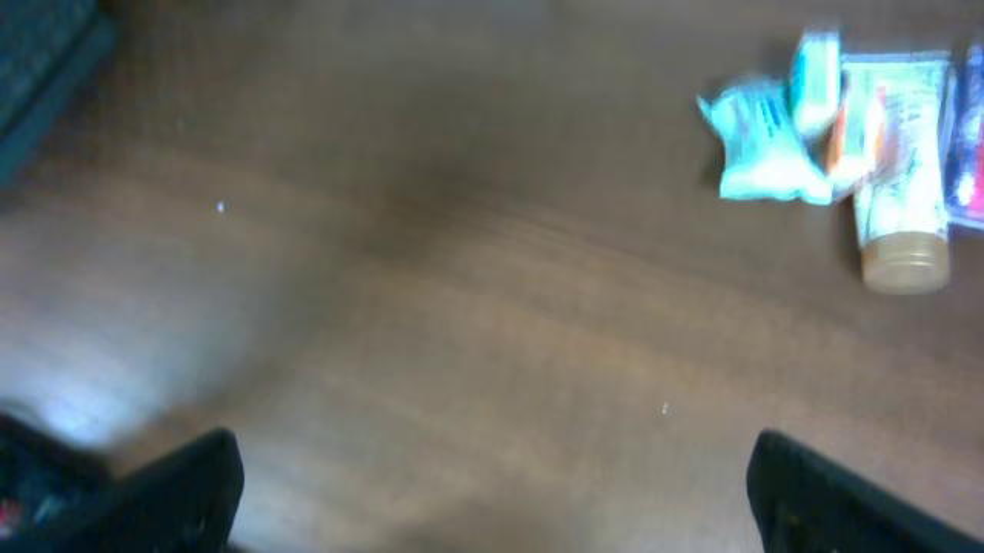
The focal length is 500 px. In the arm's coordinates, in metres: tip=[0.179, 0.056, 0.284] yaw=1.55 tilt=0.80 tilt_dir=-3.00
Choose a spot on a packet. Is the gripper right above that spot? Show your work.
Packet: pixel (771, 169)
Spot straight below the gripper: (558, 461)
Gap right in the image: about 0.173 m
Gap up in the image: about 0.209 m
Image right, in the arm's axes = (cos(yaw), sin(yaw)) = (cos(1.55), sin(1.55)) = (0.021, 1.000)
Image up, in the arm's axes = (-sin(yaw), cos(yaw)) = (-1.000, 0.021)
Move = gap right * image right + gap up * image up = 0.173 * (0.021, 1.000) + 0.209 * (-1.000, 0.021) = (-0.205, 0.177) m
Goal = tip + move = (0.179, 0.056) + (-0.205, 0.177) = (-0.026, 0.233) m
Distance to move = sqrt((-0.205)^2 + 0.177^2) = 0.271 m
Lined up (within 0.02 m)? 0.271 >= 0.02, so no
